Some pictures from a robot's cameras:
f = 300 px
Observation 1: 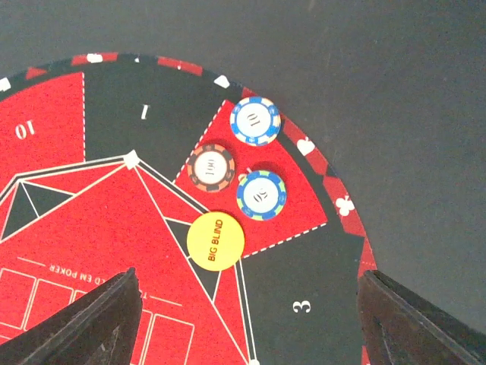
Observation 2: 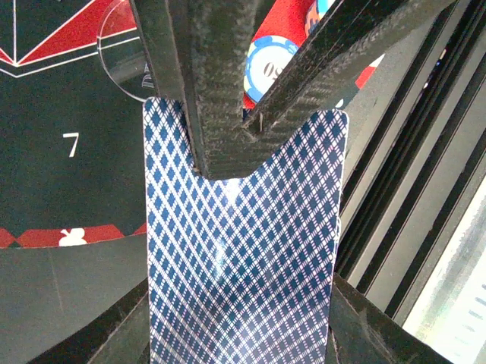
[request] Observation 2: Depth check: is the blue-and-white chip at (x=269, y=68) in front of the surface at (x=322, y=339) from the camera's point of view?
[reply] nope
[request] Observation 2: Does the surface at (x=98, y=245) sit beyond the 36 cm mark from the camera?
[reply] nope
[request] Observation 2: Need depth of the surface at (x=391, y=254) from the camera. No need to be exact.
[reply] 21 cm from the camera.
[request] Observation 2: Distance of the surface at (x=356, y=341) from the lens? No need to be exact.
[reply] About 6 cm.
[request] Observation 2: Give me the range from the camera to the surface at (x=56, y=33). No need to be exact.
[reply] The surface at (x=56, y=33) sits about 16 cm away.
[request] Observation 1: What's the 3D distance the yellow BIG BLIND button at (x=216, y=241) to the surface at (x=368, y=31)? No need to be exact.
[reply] Roughly 23 cm.
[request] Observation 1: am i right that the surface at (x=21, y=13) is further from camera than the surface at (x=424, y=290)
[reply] yep
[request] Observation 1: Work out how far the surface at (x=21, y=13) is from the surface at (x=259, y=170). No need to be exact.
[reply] Roughly 29 cm.
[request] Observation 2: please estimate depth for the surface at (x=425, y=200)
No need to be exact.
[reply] Somewhere near 21 cm.
